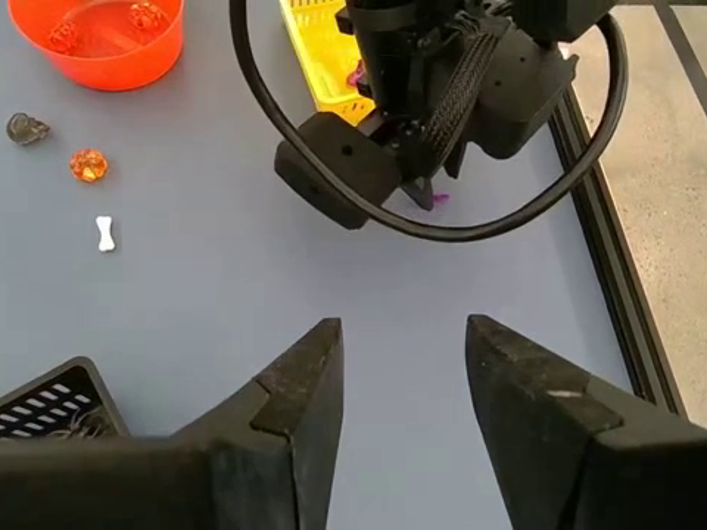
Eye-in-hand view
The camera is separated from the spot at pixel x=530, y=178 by 15 inches.
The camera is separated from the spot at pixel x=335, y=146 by 10 inches.
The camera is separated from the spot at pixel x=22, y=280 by 12 inches.
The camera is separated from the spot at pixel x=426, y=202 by 13 inches.
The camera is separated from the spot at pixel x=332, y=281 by 13 inches.
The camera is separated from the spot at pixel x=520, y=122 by 9 inches.
